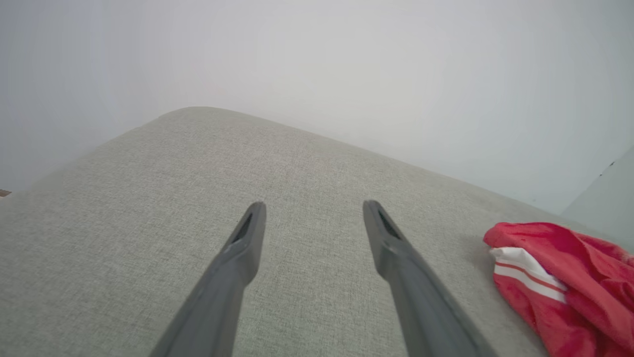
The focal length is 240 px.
Quick one: depth of pixel (532,115)? Roughly is fine.

57 centimeters

distance camera pixel (570,106)
Roughly is fine.

55 centimeters

Figure out whether pixel (84,340) or pixel (375,224) is nearer the camera.

Pixel (375,224)

